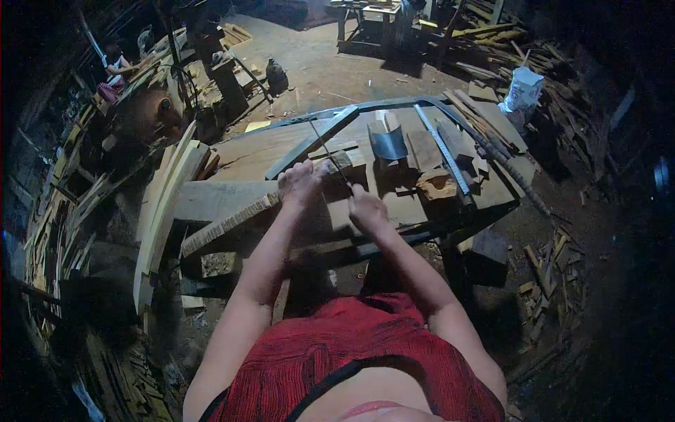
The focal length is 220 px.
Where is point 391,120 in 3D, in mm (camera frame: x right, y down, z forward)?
(171, -291, 631)

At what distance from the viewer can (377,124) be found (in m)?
0.624

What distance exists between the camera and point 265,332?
9.17 inches

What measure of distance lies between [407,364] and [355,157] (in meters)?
0.494

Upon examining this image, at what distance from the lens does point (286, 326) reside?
0.819ft

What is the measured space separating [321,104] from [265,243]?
5.190 feet

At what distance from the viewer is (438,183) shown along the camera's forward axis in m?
0.520

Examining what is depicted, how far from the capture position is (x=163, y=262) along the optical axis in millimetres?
507

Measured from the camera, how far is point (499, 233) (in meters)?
1.026

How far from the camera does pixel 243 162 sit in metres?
0.628

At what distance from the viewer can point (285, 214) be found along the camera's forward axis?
0.400 meters

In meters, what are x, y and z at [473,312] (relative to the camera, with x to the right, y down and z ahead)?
(0.774, 0.575, 0.963)

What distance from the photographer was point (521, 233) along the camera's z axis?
1079 millimetres

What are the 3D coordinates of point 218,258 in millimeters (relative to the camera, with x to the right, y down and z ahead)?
(-795, 307, 1266)
